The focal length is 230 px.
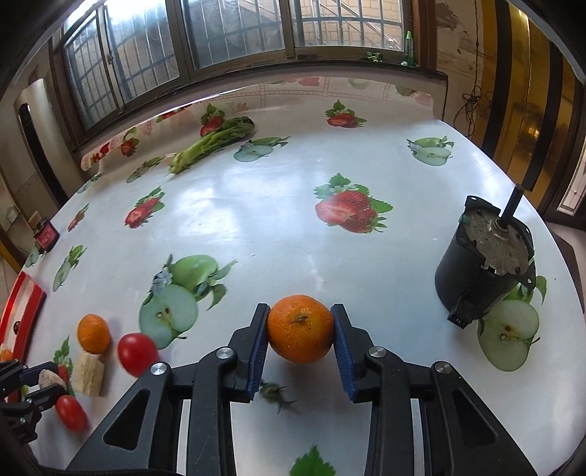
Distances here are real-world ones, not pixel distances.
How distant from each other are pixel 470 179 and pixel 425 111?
270 mm

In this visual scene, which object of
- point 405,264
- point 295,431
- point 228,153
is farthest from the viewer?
point 228,153

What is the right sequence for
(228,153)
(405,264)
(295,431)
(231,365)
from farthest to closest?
(228,153) → (405,264) → (295,431) → (231,365)

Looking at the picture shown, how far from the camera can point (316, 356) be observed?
0.319ft

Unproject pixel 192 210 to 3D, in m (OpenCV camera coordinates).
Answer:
(-0.121, -0.048, 0.234)

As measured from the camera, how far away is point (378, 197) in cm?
21.5

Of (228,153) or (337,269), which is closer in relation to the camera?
(337,269)

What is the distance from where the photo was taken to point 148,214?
0.245 m

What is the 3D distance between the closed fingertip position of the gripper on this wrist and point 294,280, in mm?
38

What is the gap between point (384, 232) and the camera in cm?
18.3

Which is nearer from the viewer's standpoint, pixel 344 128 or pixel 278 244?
pixel 278 244

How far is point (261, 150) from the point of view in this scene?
0.314m

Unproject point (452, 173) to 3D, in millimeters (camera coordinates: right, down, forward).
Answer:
(193, -99, 224)

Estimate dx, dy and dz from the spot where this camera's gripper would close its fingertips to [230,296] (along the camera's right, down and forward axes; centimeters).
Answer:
(-5.2, -0.4, 3.0)

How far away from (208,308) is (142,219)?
185 millimetres

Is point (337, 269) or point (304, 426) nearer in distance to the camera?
point (304, 426)

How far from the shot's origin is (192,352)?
13.2 centimetres

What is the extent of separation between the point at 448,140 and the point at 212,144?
38.8 centimetres

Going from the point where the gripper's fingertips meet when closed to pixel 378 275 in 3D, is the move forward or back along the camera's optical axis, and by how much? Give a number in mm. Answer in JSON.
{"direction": "forward", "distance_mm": 28}

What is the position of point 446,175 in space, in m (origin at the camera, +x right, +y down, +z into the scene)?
(0.185, -0.096, 0.227)

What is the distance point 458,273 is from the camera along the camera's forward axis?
11.1 centimetres

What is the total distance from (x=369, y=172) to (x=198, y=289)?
0.724 ft

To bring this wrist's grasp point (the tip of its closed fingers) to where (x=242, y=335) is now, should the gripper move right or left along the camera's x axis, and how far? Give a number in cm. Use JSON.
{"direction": "left", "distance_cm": 2.4}

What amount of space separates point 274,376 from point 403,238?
0.146m

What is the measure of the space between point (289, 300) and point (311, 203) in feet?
0.434

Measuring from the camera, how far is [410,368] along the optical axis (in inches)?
2.65

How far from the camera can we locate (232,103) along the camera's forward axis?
37.7 cm
